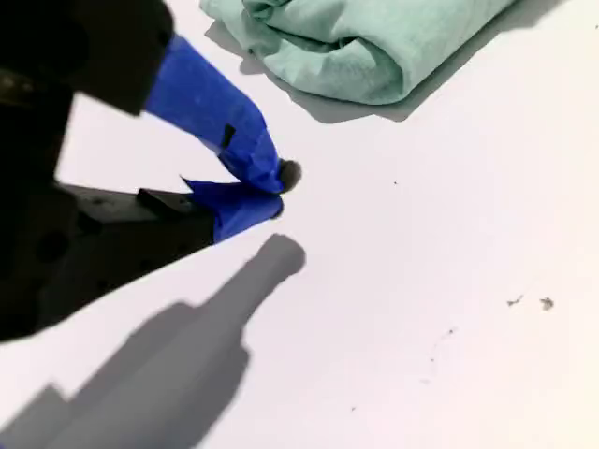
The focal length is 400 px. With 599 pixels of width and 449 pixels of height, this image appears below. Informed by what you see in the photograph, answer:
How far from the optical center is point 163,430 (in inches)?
4.99

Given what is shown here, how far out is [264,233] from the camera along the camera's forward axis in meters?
0.17
